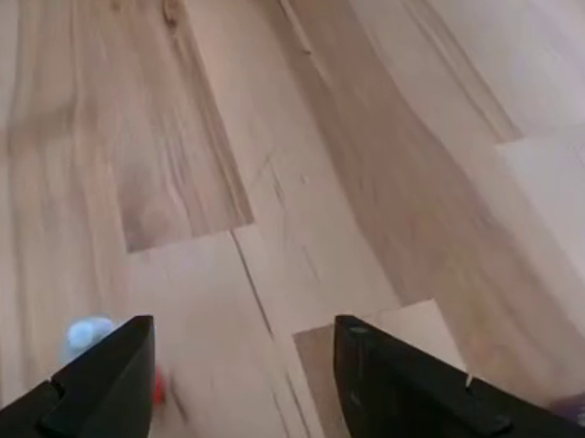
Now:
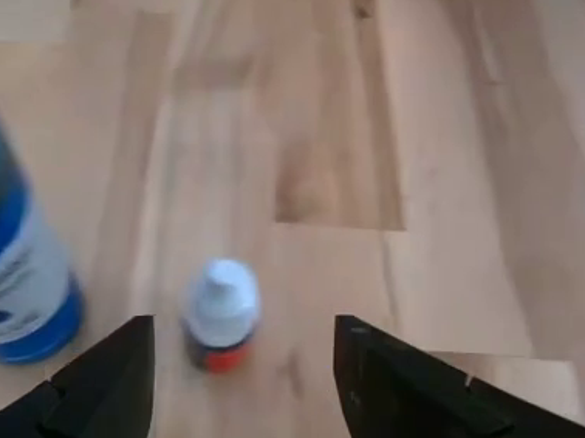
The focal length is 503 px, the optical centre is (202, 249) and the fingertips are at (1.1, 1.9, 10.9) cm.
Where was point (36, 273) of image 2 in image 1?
out of view
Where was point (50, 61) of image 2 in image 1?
out of view
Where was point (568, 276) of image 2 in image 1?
[415, 217]
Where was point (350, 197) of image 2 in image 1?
[196, 205]
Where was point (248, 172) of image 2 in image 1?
[92, 213]
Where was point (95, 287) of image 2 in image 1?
out of view
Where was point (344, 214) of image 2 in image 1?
[193, 224]
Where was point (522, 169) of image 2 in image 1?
[352, 126]
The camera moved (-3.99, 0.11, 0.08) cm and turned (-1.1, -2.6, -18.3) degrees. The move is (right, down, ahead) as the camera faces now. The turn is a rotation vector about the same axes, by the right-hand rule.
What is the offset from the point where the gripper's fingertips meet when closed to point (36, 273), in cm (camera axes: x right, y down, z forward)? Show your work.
In image 1: out of view, so can't triangulate
Depth by eye ~ 10.8 cm
Right of the camera = (x - centre x) * depth / focal length = (36 - 202) * 10.8 / 503 = -3.6 cm
Down from the camera = (y - centre y) * depth / focal length = (273 - 249) * 10.8 / 503 = 0.5 cm
From the fingertips = (right, down, depth) - fingertips = (-3.6, 0.5, 10.8) - (1.1, 1.9, 10.9) = (-4.7, -1.4, -0.1) cm
Is that point where the fingertips would close? maybe
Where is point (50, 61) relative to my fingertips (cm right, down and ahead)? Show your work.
In image 1: out of view, so can't triangulate
Depth by eye ~ 19.8 cm
Right of the camera ~ -6.1 cm
Down from the camera ~ -7.5 cm
From the fingertips = (right, down, depth) - fingertips = (-6.1, -7.5, 19.8) - (1.1, 1.9, 10.9) = (-7.2, -9.4, 8.9) cm
Is that point where the fingertips would close? no
